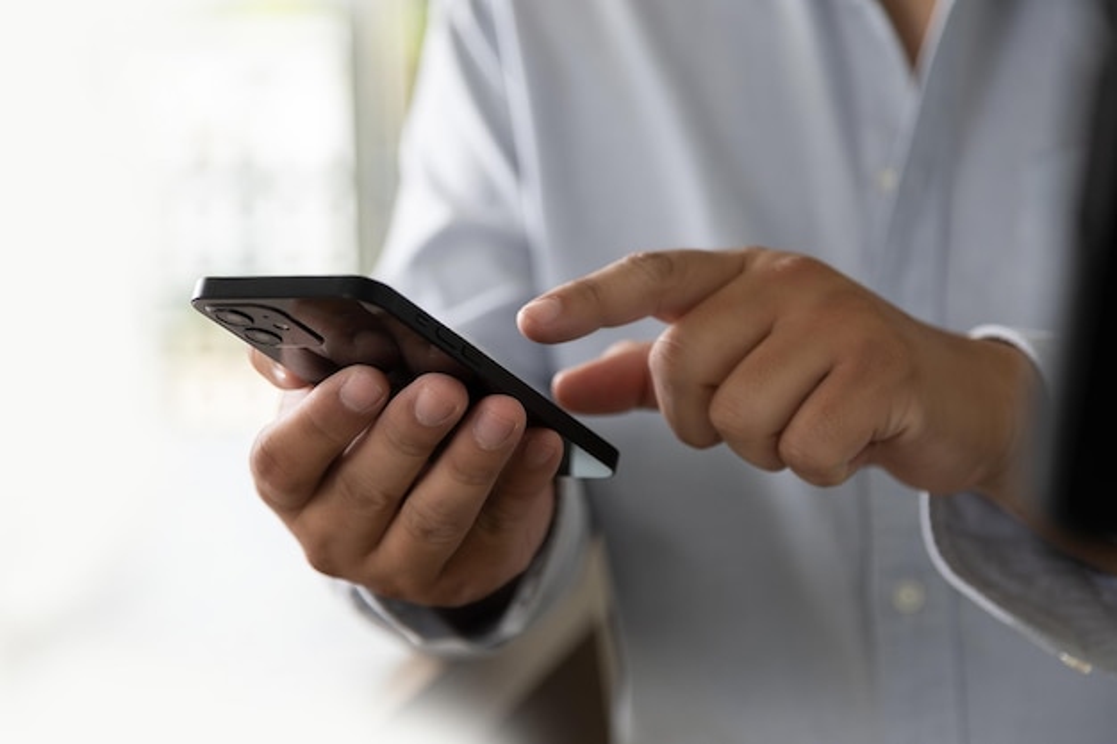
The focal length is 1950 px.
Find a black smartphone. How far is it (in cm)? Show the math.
Pixel: (380, 343)
Opposite edges: (202, 279), (616, 450)
Apparent size = sqrt((616 - 202)**2 + (450 - 279)**2) = 448 px
Actual size ~ 14.5 cm
Distance = focal length * actual size / apparent size = 1950 * 14.5 / 448 = 63.1 cm
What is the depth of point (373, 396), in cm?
65.7
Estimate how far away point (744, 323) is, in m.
0.704
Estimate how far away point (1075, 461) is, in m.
0.412
